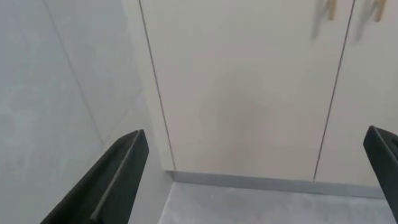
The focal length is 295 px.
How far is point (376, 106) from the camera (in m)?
0.663
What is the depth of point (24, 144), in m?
0.372
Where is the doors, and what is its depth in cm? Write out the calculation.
Pixel: (245, 76)
Edges: (157, 82), (333, 82)
Apparent size = 333 - 157 = 176 px
Real size: about 38.8 cm
Distance = focal length * real size / apparent size = 295 * 38.8 / 176 = 65.0 cm
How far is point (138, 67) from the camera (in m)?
0.632
